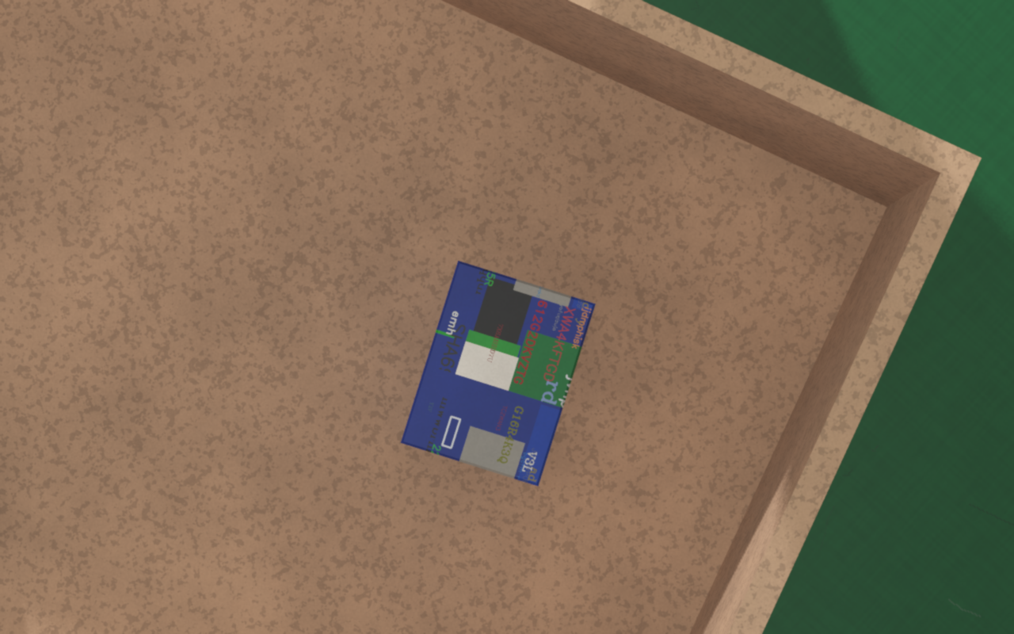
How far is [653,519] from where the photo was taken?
1.354 meters

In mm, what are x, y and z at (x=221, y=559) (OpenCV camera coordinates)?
(-102, 86, 1353)

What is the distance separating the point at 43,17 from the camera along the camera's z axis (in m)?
1.360

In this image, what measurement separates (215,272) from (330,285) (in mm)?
41

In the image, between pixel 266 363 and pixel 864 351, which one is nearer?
pixel 864 351

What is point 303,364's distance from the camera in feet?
4.448

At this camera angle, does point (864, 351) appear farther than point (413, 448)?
No

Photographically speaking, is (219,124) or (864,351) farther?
(219,124)

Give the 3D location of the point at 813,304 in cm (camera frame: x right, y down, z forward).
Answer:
(11.0, -0.4, 135.7)

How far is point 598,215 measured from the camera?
1.358 m

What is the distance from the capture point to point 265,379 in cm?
135.6

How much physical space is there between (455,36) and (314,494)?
0.171 metres

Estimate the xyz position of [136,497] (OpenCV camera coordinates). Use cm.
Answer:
(-13.2, 6.4, 135.4)

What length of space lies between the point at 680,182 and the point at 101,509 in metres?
0.237

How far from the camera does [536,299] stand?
1.303m

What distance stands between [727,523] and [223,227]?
0.209 m

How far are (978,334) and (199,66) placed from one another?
29.5cm

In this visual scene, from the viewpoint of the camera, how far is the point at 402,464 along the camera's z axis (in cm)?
135.5

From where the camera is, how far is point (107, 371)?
1.356 m

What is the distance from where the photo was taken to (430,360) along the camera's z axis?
4.274ft

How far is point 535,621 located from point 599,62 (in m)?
0.200
